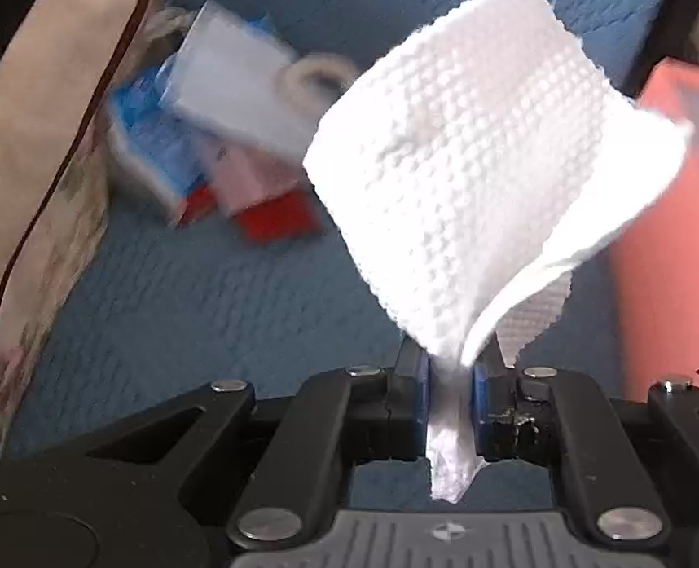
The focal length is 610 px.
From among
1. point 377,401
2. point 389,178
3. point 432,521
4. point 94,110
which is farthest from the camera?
point 94,110

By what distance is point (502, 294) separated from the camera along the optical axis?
0.425 ft

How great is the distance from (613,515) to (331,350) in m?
0.298

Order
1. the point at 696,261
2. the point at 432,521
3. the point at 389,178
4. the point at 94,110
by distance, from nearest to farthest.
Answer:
1. the point at 432,521
2. the point at 389,178
3. the point at 696,261
4. the point at 94,110

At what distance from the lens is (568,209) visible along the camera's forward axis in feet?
0.447

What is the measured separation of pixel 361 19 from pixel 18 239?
28.2 cm

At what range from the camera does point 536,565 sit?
0.056 meters

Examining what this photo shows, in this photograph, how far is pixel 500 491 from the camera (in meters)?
0.310

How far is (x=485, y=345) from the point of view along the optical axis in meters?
0.126

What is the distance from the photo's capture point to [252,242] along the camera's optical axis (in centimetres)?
38.6

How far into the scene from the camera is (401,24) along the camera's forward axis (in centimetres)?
41.6

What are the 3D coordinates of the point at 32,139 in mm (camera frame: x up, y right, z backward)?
(71, -177, -296)

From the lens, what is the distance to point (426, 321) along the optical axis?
0.419 feet

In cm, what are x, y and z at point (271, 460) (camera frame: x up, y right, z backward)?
(-2.3, -1.1, -7.8)

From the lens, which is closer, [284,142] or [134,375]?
[134,375]

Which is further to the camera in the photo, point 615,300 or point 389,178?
point 615,300

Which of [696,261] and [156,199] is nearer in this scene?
[696,261]

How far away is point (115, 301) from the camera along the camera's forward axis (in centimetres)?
35.4

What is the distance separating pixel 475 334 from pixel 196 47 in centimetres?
32.9

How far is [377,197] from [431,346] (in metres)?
0.033

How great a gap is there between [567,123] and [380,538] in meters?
0.108

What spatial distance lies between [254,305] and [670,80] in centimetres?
31.4

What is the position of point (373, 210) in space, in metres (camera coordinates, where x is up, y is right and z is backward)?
(0.016, 0.005, -0.129)
